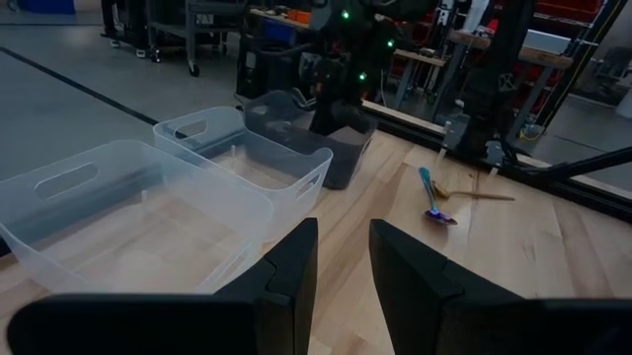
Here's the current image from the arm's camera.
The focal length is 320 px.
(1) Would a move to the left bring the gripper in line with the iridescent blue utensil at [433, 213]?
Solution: no
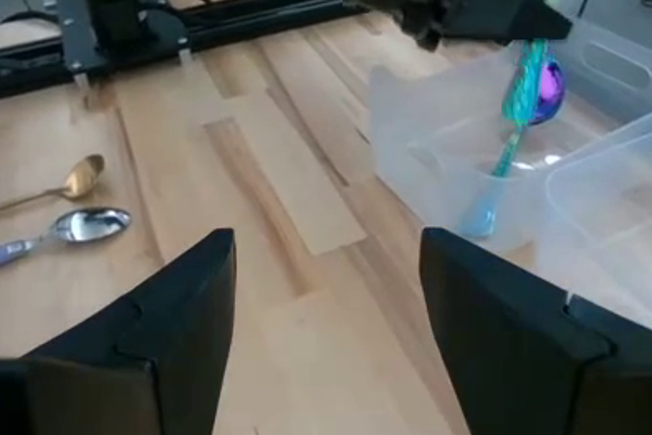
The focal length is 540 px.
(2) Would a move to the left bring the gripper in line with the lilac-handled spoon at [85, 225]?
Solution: yes
